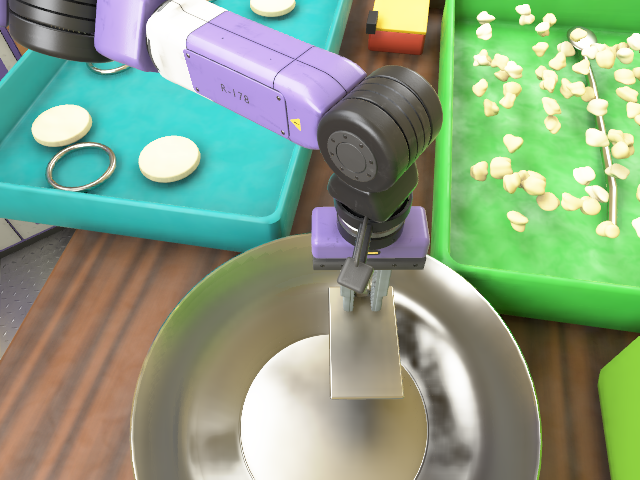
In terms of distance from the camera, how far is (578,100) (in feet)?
3.229

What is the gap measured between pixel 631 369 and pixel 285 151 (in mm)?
618

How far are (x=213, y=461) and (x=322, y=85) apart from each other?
1.484 ft

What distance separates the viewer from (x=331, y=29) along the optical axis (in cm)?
100.5

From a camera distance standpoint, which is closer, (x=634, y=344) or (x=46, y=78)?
(x=634, y=344)

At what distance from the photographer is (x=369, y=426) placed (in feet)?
2.077

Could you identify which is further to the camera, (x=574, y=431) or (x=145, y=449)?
(x=574, y=431)

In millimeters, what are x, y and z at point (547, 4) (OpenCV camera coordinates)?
(493, -510, 1097)

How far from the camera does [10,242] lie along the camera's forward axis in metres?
1.488

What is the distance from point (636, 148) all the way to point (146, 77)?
3.119 feet

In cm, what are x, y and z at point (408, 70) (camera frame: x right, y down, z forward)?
(6.5, -12.5, 37.3)

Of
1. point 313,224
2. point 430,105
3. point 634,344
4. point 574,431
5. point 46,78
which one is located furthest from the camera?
point 46,78

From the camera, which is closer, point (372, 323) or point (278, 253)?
point (372, 323)

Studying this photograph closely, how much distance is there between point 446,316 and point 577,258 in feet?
0.842

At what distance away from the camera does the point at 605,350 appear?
695 mm

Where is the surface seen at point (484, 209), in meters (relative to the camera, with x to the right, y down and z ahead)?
(0.268, -0.050, 0.827)

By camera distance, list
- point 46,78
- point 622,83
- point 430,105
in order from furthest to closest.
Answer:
1. point 46,78
2. point 622,83
3. point 430,105

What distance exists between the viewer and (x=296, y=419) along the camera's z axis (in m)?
0.640

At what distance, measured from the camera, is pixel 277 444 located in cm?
62.2

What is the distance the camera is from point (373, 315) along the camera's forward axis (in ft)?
1.969

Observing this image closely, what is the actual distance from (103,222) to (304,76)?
0.537m

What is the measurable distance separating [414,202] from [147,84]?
1.963ft

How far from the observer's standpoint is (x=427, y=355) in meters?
0.671
